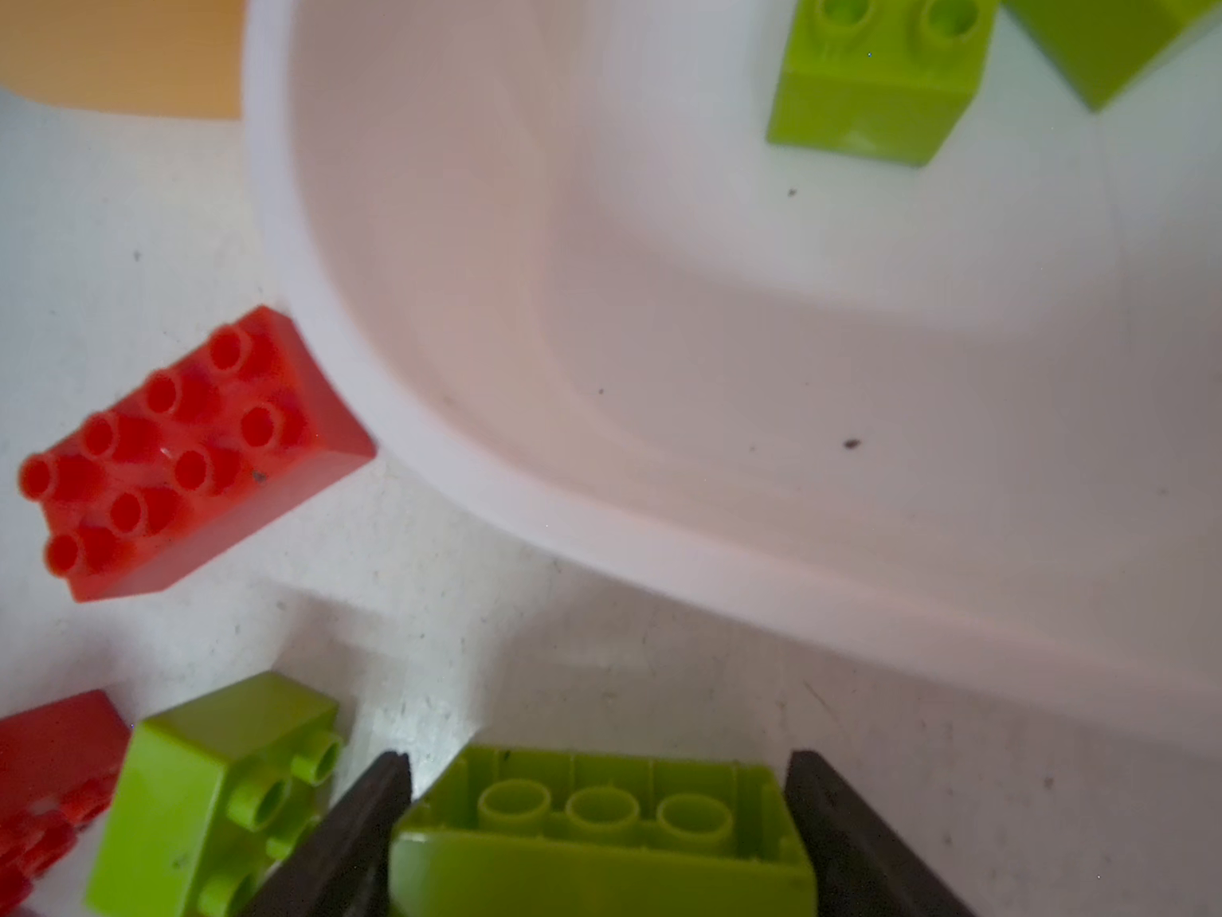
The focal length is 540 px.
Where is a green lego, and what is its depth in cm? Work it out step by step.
Position in the image: (486, 861)
Opposite edges: (390, 850), (805, 850)
Apparent size = 805 - 390 = 415 px
Physical size: about 6.0 cm
Distance from the camera = focal length * physical size / apparent size = 540 * 6.0 / 415 = 7.8 cm
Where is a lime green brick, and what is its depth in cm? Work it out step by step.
Position in the image: (884, 61)
Opposite edges: (784, 55), (979, 86)
Apparent size = sqrt((979 - 784)^2 + (86 - 55)^2) = 197 px
Physical size: about 3.1 cm
Distance from the camera = focal length * physical size / apparent size = 540 * 3.1 / 197 = 8.5 cm
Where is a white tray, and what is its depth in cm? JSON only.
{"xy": [618, 307], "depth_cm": 11.2}
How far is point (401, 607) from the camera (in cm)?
12.0
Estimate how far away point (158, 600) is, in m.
0.130
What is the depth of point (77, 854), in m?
0.129
